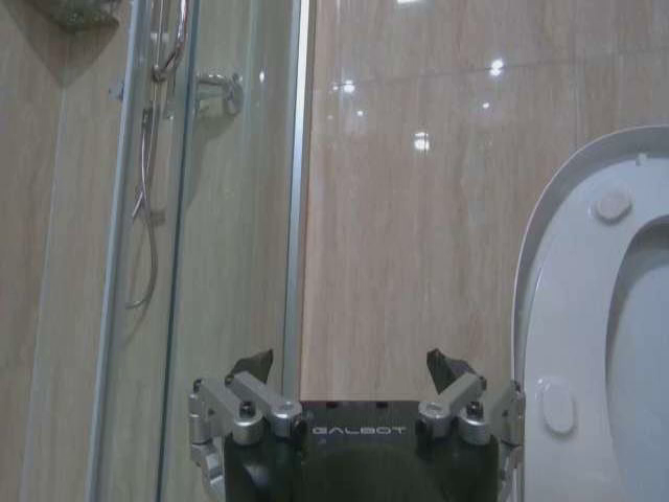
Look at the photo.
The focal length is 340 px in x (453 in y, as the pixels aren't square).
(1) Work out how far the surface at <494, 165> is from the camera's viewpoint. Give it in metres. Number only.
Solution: 0.732
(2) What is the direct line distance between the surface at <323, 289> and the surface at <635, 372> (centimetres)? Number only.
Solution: 57.2
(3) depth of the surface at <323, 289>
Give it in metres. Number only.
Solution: 0.816
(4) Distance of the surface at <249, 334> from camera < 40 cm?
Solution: no
